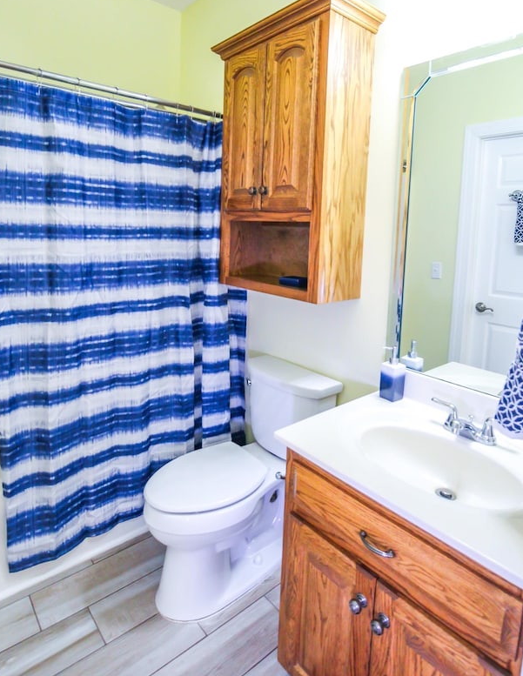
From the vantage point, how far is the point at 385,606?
1.04 metres

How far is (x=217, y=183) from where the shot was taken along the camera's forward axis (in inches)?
77.3

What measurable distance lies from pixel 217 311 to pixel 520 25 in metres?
1.42

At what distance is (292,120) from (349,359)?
35.0 inches

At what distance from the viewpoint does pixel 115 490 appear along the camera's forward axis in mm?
1955

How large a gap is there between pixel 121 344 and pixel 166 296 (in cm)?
28

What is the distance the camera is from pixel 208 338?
206 cm

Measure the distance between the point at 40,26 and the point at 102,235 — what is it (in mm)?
1120

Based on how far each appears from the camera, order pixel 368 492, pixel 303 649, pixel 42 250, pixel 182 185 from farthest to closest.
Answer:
1. pixel 182 185
2. pixel 42 250
3. pixel 303 649
4. pixel 368 492

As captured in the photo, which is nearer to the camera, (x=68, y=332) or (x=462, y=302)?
(x=462, y=302)

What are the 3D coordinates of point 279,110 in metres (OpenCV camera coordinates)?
(0.06, -0.78, 1.55)

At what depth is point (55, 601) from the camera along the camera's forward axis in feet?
5.69

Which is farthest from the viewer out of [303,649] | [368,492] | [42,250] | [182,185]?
[182,185]

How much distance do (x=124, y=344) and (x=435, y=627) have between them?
1.44 m

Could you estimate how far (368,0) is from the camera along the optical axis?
154 cm

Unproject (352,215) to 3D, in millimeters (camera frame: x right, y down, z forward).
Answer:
(321, -431, 1588)

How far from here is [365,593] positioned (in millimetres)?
1080

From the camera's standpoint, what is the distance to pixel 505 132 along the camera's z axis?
124cm

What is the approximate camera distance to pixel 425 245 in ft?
4.84

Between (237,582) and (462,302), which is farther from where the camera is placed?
(237,582)

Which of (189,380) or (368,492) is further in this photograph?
(189,380)

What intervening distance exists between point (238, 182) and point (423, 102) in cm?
71

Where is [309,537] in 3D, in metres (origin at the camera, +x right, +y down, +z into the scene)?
(0.13, 0.55, 1.24)
